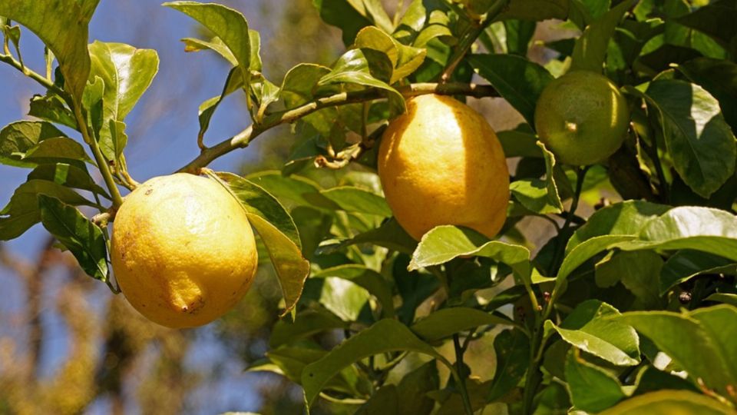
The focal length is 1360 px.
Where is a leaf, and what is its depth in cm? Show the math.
Position in the image: (361, 350)
Endpoints: (302, 377), (414, 334)
Size in pixels = sqrt((414 - 302)**2 + (377 - 334)**2) = 120 px
Real size ~ 6.2 cm
Distance from the camera = focal length * real size / size in pixels = 1360 * 6.2 / 120 = 70.3 cm
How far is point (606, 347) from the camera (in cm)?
61.0
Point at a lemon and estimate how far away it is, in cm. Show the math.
Position in the image: (183, 250)
Endpoints: (166, 176), (199, 325)
Size in pixels = sqrt((199 - 166)**2 + (325 - 176)**2) = 153 px
Real size ~ 7.1 cm
Distance from the camera = focal length * real size / size in pixels = 1360 * 7.1 / 153 = 63.1 cm
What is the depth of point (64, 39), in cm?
62.8
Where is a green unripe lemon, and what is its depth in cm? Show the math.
Position in the image: (582, 117)
Endpoints: (563, 75), (600, 161)
Size in pixels = sqrt((600 - 563)**2 + (161 - 75)**2) = 94 px
Real size ~ 4.7 cm
Distance from the camera = focal length * real size / size in pixels = 1360 * 4.7 / 94 = 68.0 cm
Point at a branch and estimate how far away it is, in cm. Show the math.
Position in the image: (323, 104)
Endpoints: (178, 170), (489, 85)
Size in pixels = sqrt((489 - 178)**2 + (170 - 85)**2) = 322 px
Real size ~ 16.7 cm
Distance from the camera = focal length * real size / size in pixels = 1360 * 16.7 / 322 = 70.5 cm
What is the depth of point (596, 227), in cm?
67.6
